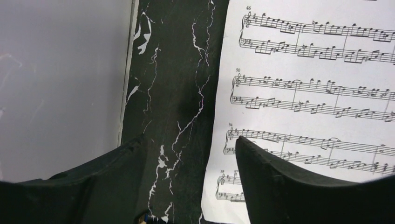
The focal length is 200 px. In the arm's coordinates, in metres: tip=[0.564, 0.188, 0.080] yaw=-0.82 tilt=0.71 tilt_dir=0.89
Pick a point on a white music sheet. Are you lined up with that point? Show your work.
White music sheet: at (316, 88)
Going straight down, the gripper lands at: (198, 120)
Offset right in the picture ≈ 0.112 m
Offset up in the picture ≈ 0.034 m
Picture right, in the arm's axes = (cos(yaw), sin(yaw)) = (cos(-0.82), sin(-0.82)) = (0.682, -0.731)
Picture up, in the arm's axes = (-sin(yaw), cos(yaw)) = (0.731, 0.682)
Move = offset right · picture right + offset up · picture up = 0.112 · (0.682, -0.731) + 0.034 · (0.731, 0.682) = (0.101, -0.059) m
Target = tip + move = (0.564, 0.188) + (0.101, -0.059) = (0.665, 0.129) m
Distance to move = √(0.101² + (-0.059)²) = 0.117 m
Lined up (within 0.02 m)? 0.117 ≥ 0.02, so no
